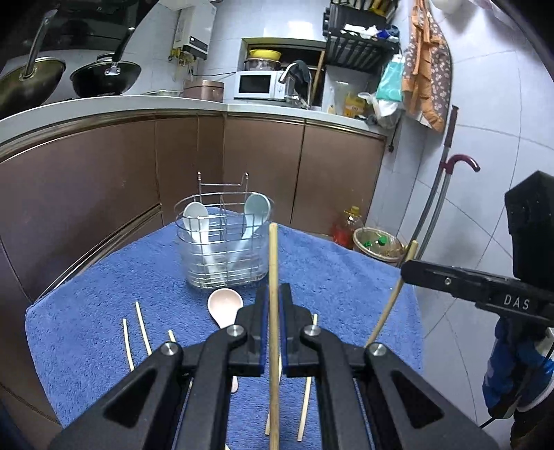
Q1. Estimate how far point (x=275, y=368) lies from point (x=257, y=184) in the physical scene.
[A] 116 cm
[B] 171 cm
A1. [A] 116 cm

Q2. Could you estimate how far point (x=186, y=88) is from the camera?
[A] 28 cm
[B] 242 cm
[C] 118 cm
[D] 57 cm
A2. [C] 118 cm

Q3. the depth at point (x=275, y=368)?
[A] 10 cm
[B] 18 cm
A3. [A] 10 cm

